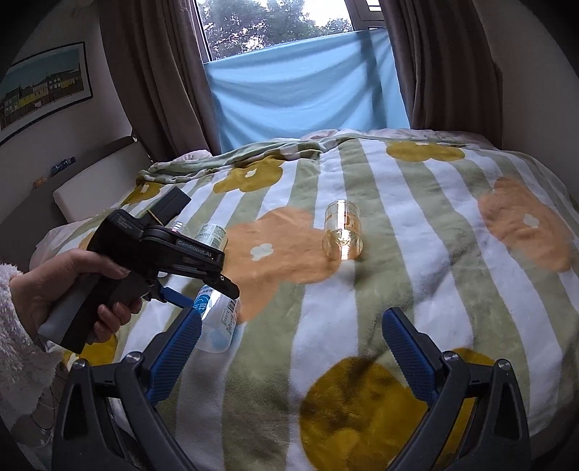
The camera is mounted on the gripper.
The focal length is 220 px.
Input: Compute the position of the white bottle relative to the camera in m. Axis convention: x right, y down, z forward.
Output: (-0.082, 0.081, 0.233)
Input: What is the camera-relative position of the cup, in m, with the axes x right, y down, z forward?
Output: (0.073, -0.021, 0.303)
